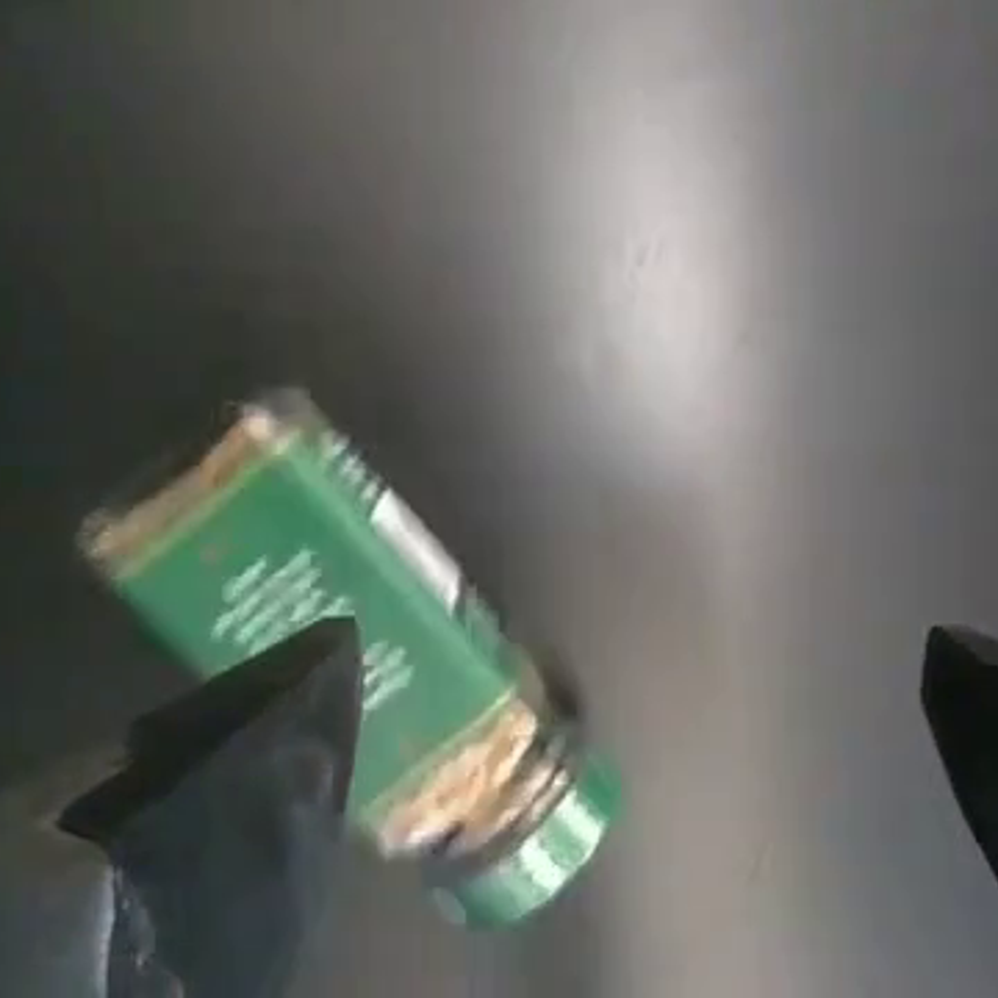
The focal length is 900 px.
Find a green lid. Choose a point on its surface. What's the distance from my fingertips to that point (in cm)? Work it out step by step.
Where the fingertips would meet: pixel (654, 656), depth ≈ 10.9 cm
Green lid: pixel (494, 899), depth ≈ 16.4 cm
Ahead = object depth − fingertip depth = 16.4 − 10.9 = 5.5 cm
Right of the fingertips ≈ -2.4 cm
Down from the fingertips ≈ 5.4 cm
Distance = √(ahead² + right² + down²) = √(5.5² + (-2.4)² + 5.4²) = 8.1 cm
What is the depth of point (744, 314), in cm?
19.6
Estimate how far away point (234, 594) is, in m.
0.15
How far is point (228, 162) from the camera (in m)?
0.18
